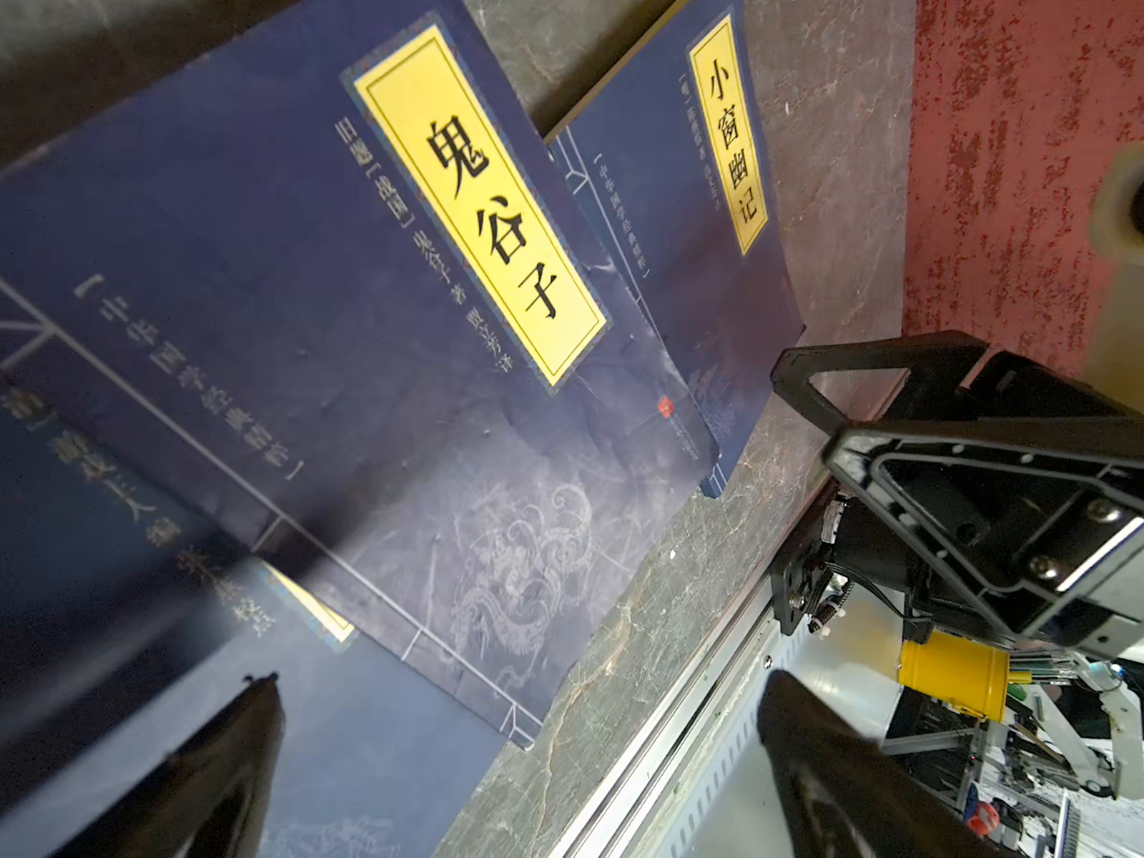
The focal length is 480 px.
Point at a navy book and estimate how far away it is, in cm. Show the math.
Location: (658, 150)
Edge pixels: (640, 41), (723, 488)
Apparent size = √((723 - 640)² + (488 - 41)²) = 455 px
Actual size ≈ 19.3 cm
Depth = focal length · actual size / apparent size = 480 · 19.3 / 455 = 20.4 cm
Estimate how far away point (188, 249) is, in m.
0.093
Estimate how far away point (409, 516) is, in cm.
13.0
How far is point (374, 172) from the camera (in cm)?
11.8
